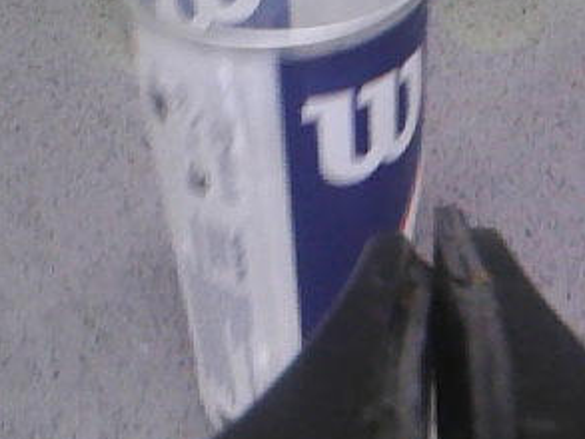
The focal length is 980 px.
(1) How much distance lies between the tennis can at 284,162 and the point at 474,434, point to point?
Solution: 14.2 centimetres
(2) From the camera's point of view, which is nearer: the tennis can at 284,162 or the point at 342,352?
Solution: the point at 342,352
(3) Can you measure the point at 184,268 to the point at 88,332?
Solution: 14.3 centimetres
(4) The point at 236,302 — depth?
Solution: 27.2 centimetres
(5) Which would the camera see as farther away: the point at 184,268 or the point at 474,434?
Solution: the point at 184,268
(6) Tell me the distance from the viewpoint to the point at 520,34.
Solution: 51.9 centimetres
